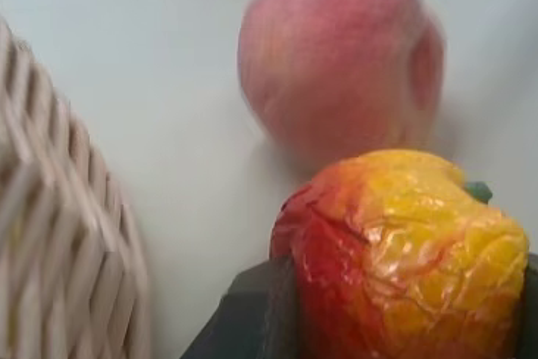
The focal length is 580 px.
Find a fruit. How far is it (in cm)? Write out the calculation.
Location: (400, 294)
Opposite edges: (301, 314), (521, 291)
Span in pixels = √((521 − 301)² + (314 − 291)²) = 221 px
Physical span ≈ 3.4 cm
Distance = focal length × physical span ÷ span in pixels = 580 × 3.4 ÷ 221 = 8.9 cm
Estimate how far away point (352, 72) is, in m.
0.149
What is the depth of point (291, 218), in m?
0.101
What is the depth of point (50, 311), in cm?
9.9
